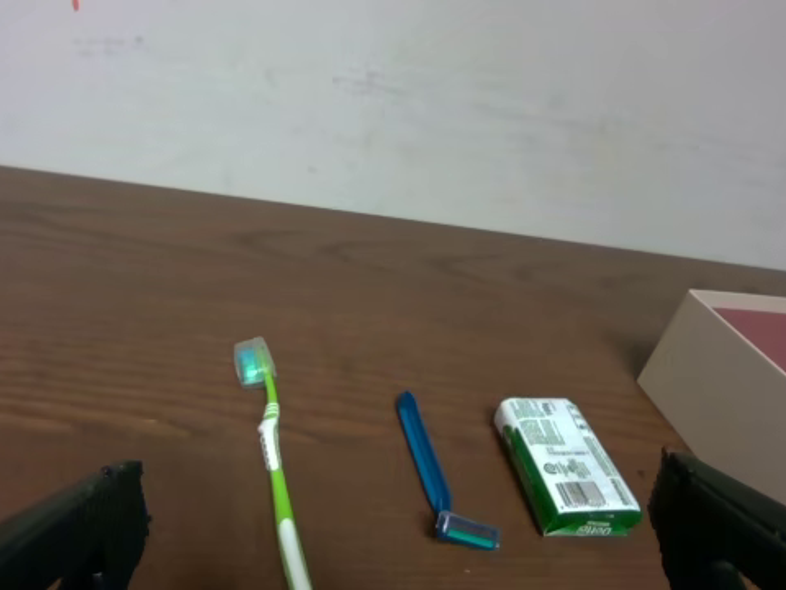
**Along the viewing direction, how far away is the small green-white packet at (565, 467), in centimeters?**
roughly 30.3 centimeters

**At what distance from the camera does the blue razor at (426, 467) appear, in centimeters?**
roughly 30.9 centimeters

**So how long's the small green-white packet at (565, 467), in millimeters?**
roughly 86 millimeters

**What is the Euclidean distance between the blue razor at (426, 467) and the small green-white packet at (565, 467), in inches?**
roughly 3.1 inches

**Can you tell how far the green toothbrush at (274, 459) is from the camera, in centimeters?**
roughly 29.1 centimeters

